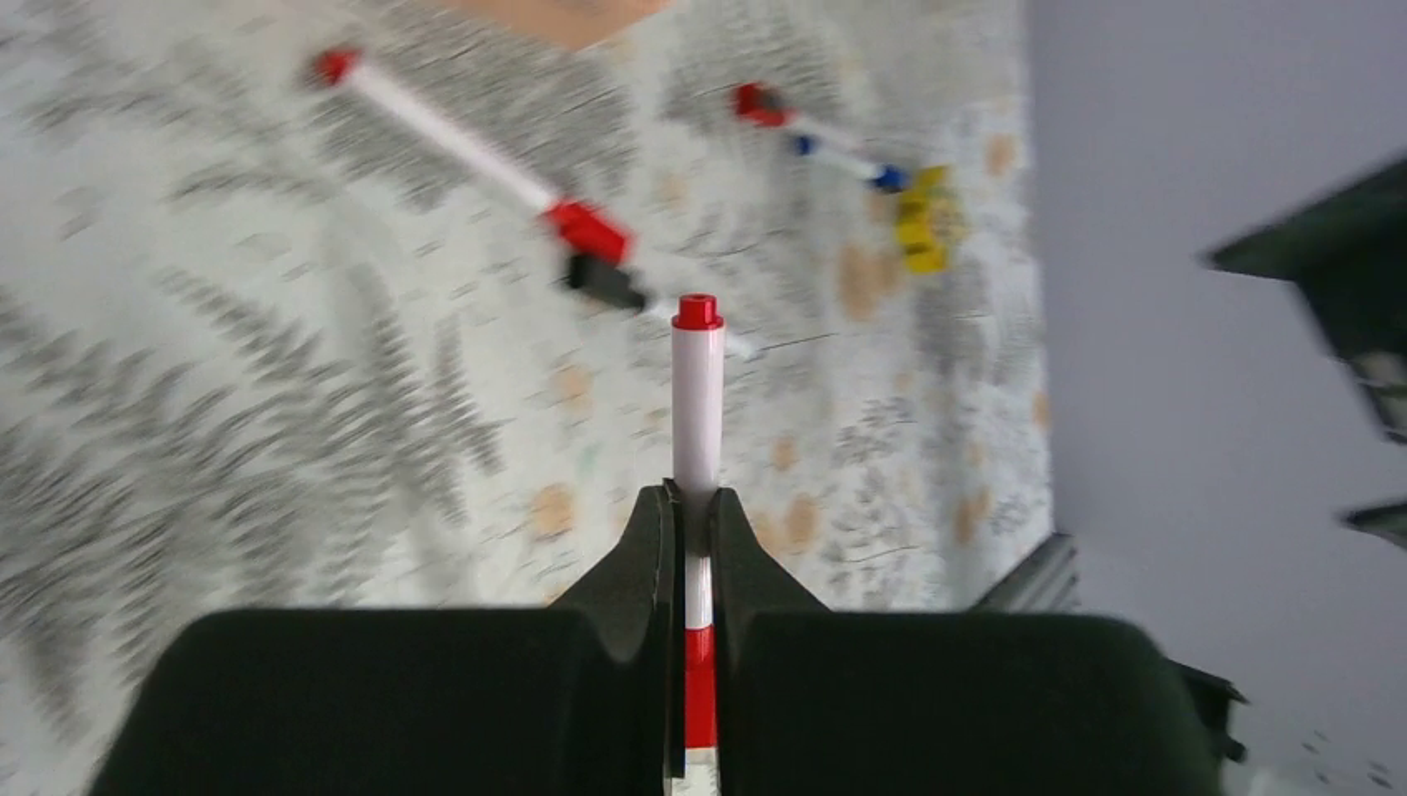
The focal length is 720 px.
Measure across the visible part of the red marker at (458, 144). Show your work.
True size ~ 10.3 cm
Opposite edges: (322, 53), (624, 255)
Apparent size = sqrt((624 - 322)**2 + (255 - 53)**2) = 363 px
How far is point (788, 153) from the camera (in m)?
0.35
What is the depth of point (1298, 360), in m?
0.63
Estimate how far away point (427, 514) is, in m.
0.20
